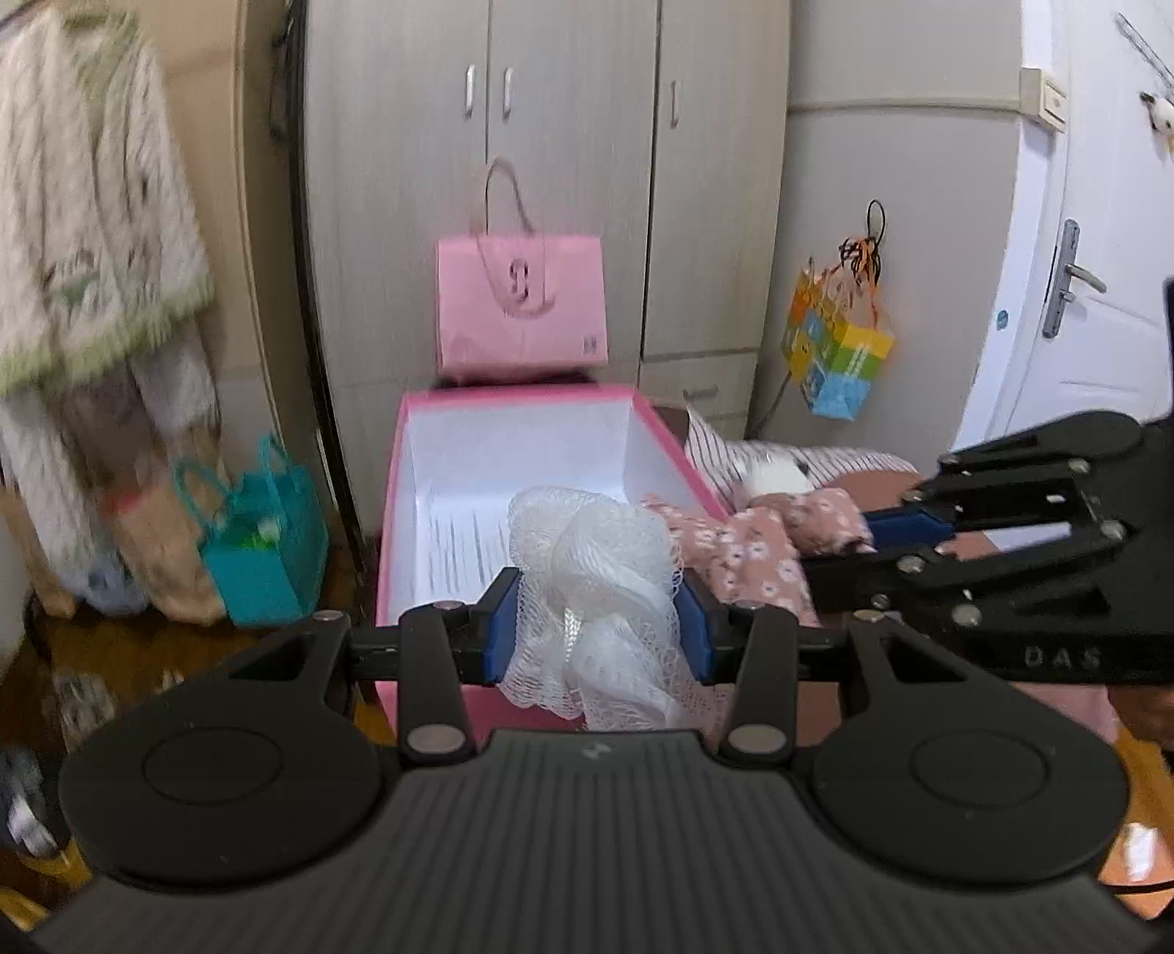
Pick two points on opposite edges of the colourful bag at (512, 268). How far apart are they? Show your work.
True size: about 31.1 cm
Edge pixels: (437, 269), (603, 267)
Size in pixels = sqrt((603 - 437)^2 + (269 - 267)^2) = 166 px
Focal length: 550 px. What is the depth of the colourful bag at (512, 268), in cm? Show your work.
Distance from the camera = focal length * true size / size in pixels = 550 * 31.1 / 166 = 103.0 cm
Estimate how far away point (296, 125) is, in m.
0.811
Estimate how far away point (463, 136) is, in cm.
88.7
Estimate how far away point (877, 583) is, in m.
0.138
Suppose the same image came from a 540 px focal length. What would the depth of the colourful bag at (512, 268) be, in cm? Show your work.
Distance from the camera = focal length * true size / size in pixels = 540 * 31.1 / 166 = 101.2 cm
